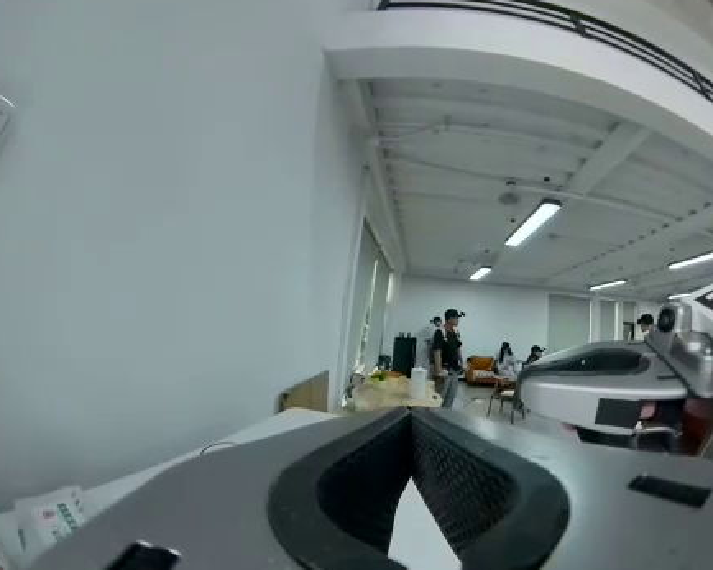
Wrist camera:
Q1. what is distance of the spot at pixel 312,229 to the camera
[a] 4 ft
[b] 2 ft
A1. a

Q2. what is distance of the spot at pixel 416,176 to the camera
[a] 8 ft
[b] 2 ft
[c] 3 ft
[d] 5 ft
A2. a

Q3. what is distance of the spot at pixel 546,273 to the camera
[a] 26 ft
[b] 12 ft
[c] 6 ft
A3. b

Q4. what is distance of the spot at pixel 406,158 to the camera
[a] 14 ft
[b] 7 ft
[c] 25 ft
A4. b

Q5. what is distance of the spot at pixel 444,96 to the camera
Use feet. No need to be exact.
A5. 5 ft.

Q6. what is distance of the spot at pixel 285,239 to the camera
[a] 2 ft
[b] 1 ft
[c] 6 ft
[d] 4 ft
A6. d

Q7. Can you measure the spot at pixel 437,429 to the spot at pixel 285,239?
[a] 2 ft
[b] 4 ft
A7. b

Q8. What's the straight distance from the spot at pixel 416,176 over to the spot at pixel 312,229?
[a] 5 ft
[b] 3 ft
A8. a

